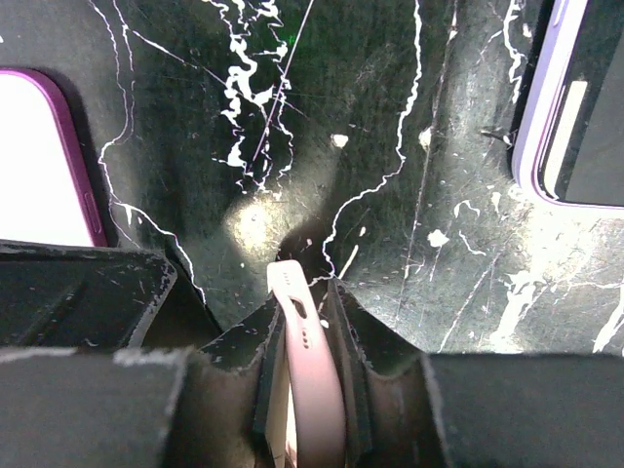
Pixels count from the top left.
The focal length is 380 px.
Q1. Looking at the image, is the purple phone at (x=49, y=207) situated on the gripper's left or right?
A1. left

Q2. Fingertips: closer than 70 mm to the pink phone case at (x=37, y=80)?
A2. no

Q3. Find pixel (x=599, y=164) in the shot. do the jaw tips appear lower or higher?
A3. lower

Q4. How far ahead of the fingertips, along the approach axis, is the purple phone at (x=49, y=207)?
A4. 22 mm

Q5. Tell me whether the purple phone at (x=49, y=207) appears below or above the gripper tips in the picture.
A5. above

